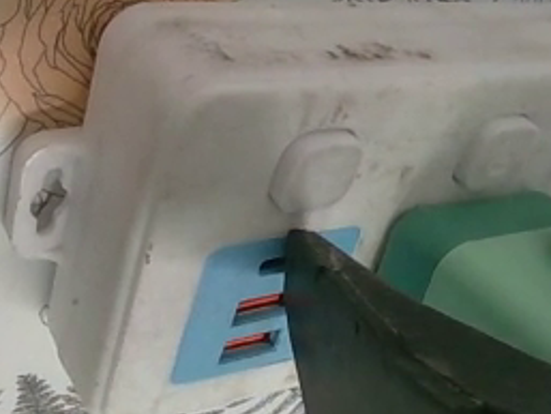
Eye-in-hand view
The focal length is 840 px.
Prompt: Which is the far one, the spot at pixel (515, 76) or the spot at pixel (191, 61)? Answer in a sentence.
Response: Measured from the camera, the farther of the spot at pixel (515, 76) and the spot at pixel (191, 61) is the spot at pixel (515, 76).

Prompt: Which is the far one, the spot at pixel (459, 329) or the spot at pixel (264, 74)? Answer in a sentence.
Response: Measured from the camera, the farther of the spot at pixel (459, 329) and the spot at pixel (264, 74) is the spot at pixel (264, 74).

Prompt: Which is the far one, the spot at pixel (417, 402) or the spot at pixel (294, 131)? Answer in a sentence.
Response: Measured from the camera, the farther of the spot at pixel (417, 402) and the spot at pixel (294, 131) is the spot at pixel (294, 131).

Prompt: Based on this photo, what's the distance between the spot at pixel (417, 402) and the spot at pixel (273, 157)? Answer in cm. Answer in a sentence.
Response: The straight-line distance between the spot at pixel (417, 402) and the spot at pixel (273, 157) is 6.0 cm.

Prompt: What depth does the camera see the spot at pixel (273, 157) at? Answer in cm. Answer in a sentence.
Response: Measured from the camera, the spot at pixel (273, 157) is 13.7 cm away.

